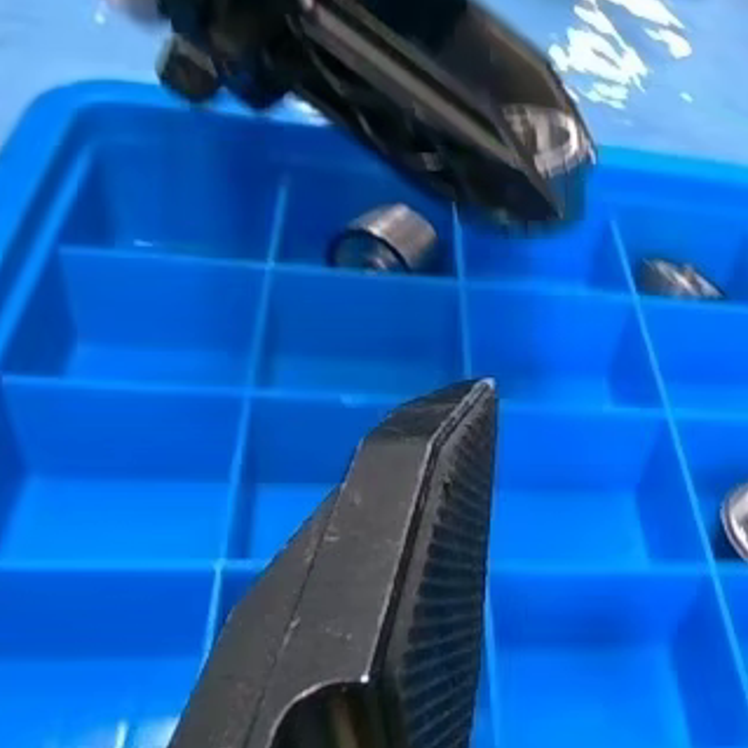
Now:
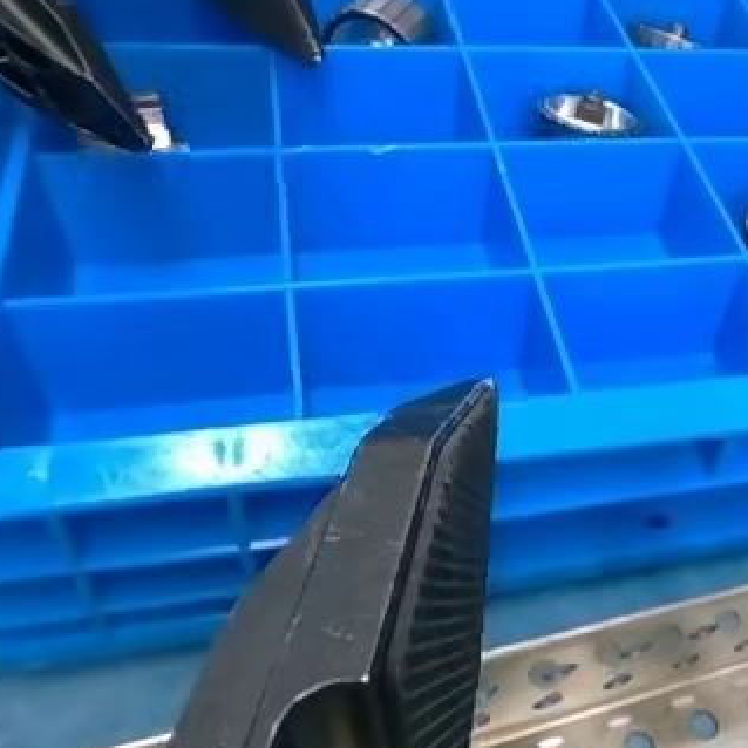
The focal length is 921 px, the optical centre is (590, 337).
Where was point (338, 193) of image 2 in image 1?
[303, 436]
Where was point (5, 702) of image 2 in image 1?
out of view
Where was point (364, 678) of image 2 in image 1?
on the gripper
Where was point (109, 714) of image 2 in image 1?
out of view
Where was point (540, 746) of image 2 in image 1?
out of view
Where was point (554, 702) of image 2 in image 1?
out of view
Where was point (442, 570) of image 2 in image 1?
on the gripper
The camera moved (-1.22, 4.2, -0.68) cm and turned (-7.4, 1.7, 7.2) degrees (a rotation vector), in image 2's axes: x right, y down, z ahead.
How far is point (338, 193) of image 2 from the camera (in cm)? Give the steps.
Match in image 1: (303, 436)
Lens distortion: small
Corrected for the turn = (303, 436) rotated by (7.4, -1.7, -7.2) degrees = (283, 354)
Shift in y = 354 - 193 = 161 px
Pixels from centre = 354 - 337 = 17 px
Depth = (focal length * move down - pixels from centre * move ahead) / shift = (921 * 4.2 - 17 * (-0.68)) / 161 = (3868.2 - (-11.56)) / 161 = 3879.76 / 161 = 24.1 cm
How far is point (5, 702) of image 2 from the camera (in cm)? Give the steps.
Match in image 1: out of view, so can't triangulate
Estimated depth ≈ 17.5 cm
